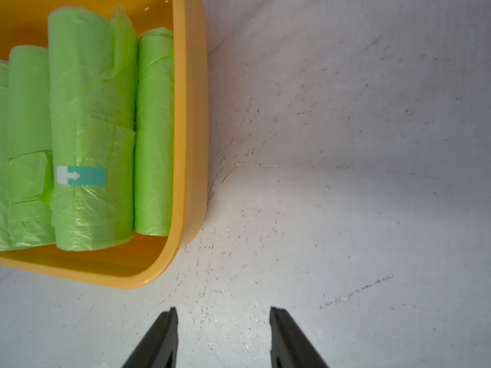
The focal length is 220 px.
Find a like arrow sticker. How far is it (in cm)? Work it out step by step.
Pixel: (81, 175)
Endpoints: (55, 175), (105, 176)
Size in pixels = √((105 − 55)² + (176 − 175)²) = 50 px
Physical size ≈ 2.9 cm
Distance = focal length × physical size ÷ size in pixels = 220 × 2.9 ÷ 50 = 12.8 cm
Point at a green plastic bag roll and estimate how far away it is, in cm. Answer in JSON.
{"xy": [92, 103], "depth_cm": 13.2}
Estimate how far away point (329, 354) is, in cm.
17.1
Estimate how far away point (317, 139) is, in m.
0.172
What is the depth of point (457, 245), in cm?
14.3
